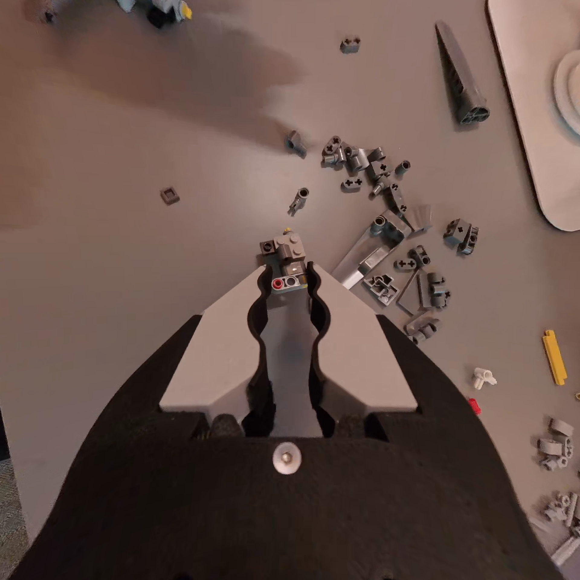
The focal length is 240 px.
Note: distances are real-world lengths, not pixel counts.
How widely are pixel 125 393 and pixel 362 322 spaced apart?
0.08 meters

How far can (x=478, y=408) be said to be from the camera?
0.17 m

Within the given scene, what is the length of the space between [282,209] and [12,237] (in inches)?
5.85

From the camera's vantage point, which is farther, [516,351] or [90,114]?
[516,351]

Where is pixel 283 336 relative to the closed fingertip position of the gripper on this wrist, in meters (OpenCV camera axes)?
(-0.004, 0.045, 0.003)

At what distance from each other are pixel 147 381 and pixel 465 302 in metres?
0.21

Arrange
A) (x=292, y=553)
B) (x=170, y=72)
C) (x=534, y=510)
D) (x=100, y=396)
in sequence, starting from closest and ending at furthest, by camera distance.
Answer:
(x=292, y=553)
(x=100, y=396)
(x=170, y=72)
(x=534, y=510)

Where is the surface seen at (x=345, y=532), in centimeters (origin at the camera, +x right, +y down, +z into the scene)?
(0.9, 4.0, 4.0)

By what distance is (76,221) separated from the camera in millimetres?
136

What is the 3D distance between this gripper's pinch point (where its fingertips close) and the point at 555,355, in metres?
0.22

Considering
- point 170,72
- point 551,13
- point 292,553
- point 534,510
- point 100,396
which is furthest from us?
point 551,13

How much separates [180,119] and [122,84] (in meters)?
0.04

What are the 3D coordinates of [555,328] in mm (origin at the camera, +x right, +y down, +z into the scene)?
(219, 32, 201)

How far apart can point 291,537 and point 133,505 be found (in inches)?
1.11

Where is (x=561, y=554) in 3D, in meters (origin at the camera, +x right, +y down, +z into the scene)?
(0.202, 0.197, 0.181)

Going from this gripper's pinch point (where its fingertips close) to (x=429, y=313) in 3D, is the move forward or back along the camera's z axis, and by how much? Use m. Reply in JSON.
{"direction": "forward", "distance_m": 0.024}

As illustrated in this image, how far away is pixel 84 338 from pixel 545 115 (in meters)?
0.39

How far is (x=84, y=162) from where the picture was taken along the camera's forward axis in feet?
0.46

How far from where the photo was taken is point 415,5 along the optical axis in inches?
7.69

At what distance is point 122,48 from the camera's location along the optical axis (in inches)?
5.82

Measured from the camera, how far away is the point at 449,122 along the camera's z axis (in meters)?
0.19

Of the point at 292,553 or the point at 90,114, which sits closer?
the point at 292,553

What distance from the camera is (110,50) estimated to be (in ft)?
0.48

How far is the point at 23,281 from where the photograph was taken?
12.9 centimetres

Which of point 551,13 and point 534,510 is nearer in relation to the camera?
point 534,510

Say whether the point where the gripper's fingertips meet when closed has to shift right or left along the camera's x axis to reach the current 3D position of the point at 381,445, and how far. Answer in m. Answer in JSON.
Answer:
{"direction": "right", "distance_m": 0.019}

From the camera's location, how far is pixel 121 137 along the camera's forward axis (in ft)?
0.47
